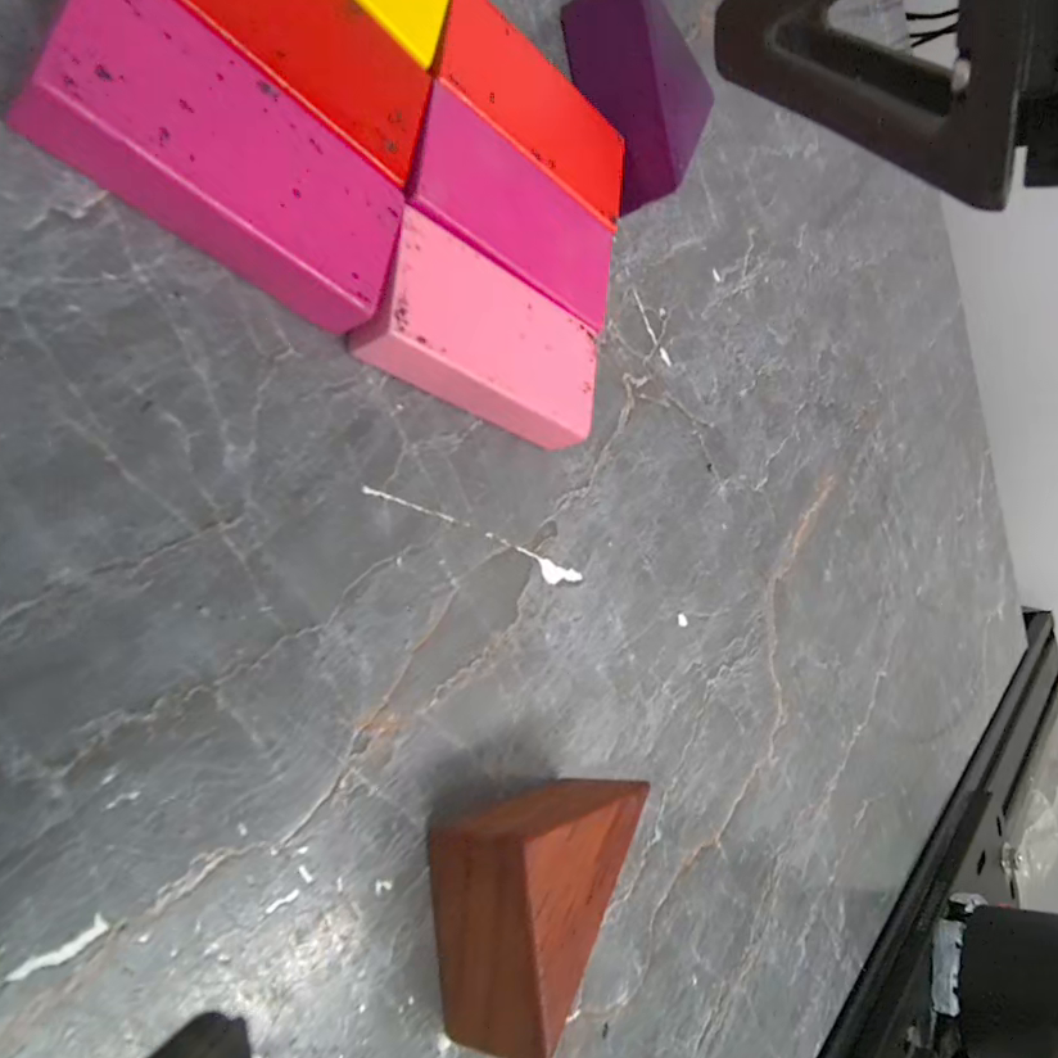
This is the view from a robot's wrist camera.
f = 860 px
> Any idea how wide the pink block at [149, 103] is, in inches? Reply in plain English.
Width-wise, the pink block at [149, 103] comes in at 1.2 in.
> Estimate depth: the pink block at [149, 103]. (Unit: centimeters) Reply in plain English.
From where the picture was taken, the pink block at [149, 103] is about 13.7 cm away.
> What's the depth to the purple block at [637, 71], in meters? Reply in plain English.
The distance between the lens and the purple block at [637, 71] is 0.233 m.
